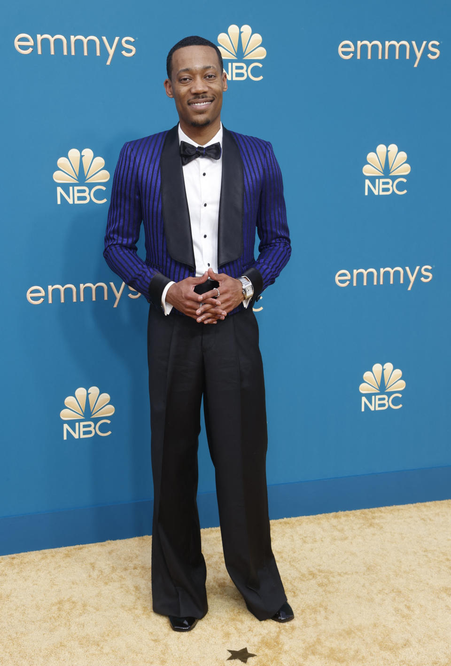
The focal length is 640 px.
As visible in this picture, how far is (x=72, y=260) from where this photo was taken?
249 cm

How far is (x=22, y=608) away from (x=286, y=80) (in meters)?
2.19

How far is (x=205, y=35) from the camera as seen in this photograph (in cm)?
245

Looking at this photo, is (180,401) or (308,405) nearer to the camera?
(180,401)

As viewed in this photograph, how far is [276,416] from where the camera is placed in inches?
110

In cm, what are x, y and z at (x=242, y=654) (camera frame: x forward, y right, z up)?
(194, 5, -97)

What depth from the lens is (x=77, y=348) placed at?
2557mm

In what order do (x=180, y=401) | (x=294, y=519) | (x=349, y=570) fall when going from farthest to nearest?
(x=294, y=519), (x=349, y=570), (x=180, y=401)

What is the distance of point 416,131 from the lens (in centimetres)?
272

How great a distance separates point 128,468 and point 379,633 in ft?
3.85

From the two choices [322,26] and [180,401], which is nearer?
[180,401]

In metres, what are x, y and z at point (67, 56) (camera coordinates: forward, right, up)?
(2.35, -0.58, 1.02)

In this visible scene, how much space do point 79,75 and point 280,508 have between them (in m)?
1.96

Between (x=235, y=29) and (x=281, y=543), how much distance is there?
205cm

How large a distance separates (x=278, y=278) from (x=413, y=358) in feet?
2.48

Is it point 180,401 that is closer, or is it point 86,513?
point 180,401

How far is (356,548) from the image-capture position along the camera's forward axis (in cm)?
257

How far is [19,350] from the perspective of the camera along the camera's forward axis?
2504 millimetres

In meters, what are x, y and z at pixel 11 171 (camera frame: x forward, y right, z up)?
(2.37, -0.79, 0.60)

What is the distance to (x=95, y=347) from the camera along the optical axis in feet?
8.44

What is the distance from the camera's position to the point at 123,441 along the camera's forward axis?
2664mm

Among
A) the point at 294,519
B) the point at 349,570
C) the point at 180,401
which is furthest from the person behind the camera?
the point at 294,519

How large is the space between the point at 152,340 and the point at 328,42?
1.45m
